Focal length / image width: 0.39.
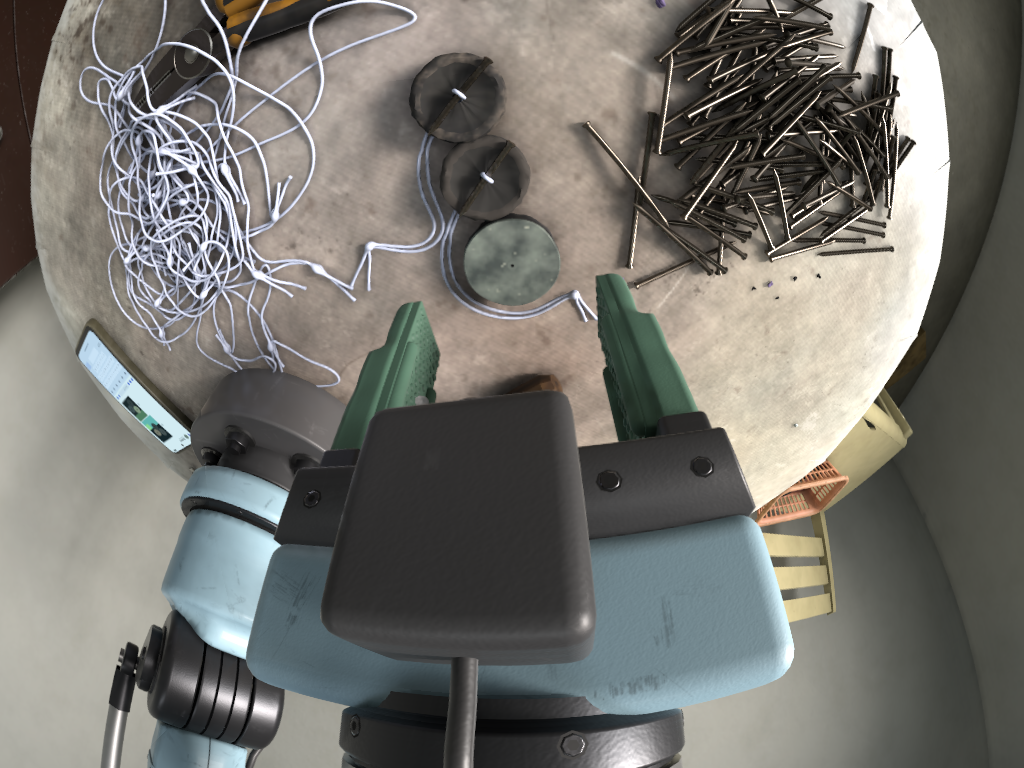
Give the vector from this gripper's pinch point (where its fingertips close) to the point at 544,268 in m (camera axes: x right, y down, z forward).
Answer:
(0.016, -0.030, 0.034)

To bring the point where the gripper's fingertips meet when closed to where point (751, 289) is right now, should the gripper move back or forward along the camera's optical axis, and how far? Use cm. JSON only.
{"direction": "forward", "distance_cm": 4.9}

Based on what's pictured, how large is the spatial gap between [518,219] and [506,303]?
4.7 cm

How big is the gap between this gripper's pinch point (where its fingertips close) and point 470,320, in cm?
7.4

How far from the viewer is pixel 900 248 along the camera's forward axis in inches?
6.69

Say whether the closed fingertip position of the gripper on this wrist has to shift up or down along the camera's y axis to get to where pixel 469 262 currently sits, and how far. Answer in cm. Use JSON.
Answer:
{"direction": "up", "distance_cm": 3.3}

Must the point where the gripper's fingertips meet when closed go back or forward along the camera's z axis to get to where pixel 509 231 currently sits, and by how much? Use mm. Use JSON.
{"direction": "forward", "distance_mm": 21}

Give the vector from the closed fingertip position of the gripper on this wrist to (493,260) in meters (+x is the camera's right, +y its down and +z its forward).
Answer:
(-0.009, -0.033, 0.032)

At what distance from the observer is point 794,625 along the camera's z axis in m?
0.964

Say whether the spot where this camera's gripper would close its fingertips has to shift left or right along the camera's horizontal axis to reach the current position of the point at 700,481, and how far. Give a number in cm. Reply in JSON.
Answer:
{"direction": "right", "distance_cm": 3.3}

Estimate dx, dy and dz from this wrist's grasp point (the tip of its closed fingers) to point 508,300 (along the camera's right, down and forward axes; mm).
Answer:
(-2, -16, 47)

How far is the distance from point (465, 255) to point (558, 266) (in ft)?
0.151

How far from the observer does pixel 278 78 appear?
0.125 meters

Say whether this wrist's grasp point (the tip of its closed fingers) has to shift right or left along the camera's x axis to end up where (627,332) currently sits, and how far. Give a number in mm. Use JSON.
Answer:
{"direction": "right", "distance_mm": 34}

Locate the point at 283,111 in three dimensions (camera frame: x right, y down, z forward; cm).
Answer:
(-11.0, -13.1, 13.7)

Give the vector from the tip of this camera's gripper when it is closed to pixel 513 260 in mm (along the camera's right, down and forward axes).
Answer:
(0, -33, 32)

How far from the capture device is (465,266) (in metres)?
0.190

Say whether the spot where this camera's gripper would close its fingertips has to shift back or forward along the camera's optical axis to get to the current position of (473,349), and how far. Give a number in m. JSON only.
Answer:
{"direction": "forward", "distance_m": 0.083}

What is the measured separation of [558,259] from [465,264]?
0.150 ft

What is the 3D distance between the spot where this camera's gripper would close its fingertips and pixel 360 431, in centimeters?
7.9
